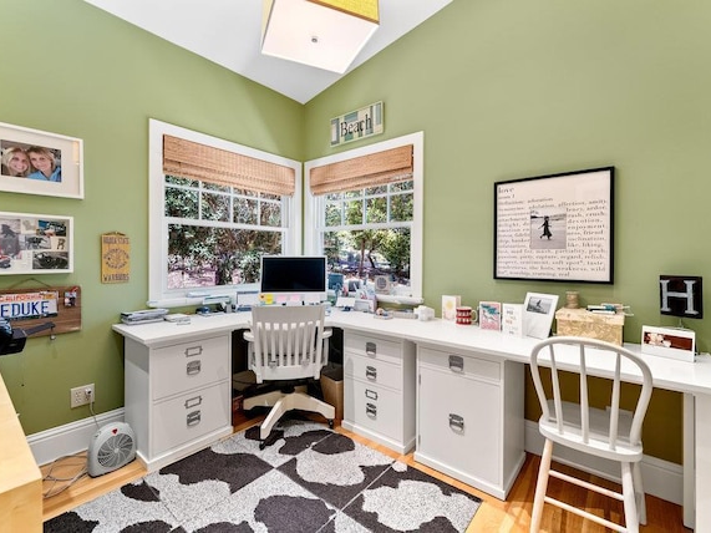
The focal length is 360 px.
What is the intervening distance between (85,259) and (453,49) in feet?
9.15

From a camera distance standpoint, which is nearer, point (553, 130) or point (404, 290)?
point (553, 130)

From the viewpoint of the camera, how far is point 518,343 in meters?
1.86

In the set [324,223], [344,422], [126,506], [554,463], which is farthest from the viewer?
[324,223]

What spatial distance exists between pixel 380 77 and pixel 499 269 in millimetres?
1818

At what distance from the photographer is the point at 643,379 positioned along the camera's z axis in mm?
1322

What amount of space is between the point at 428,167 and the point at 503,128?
561 mm

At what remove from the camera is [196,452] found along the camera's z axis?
7.26ft

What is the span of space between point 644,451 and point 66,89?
383cm

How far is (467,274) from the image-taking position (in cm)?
245

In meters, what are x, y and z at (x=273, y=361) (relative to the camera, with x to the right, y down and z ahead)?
(-0.53, 0.61, 2.32)

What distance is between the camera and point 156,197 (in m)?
2.55

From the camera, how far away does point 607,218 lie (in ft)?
6.30

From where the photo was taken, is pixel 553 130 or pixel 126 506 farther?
pixel 553 130

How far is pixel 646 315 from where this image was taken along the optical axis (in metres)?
1.83

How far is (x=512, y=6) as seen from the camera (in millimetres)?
2234

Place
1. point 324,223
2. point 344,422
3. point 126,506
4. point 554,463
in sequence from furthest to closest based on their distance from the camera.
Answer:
point 324,223 > point 344,422 > point 554,463 > point 126,506

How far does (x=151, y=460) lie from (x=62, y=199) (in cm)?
160

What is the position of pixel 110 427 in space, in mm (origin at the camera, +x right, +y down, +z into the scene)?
(-1376, 907, 2051)

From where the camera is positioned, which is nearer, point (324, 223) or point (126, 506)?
point (126, 506)

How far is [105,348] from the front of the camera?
7.64ft

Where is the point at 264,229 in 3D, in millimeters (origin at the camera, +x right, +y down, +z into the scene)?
(-828, -338, 3306)

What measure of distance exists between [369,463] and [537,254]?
160 centimetres
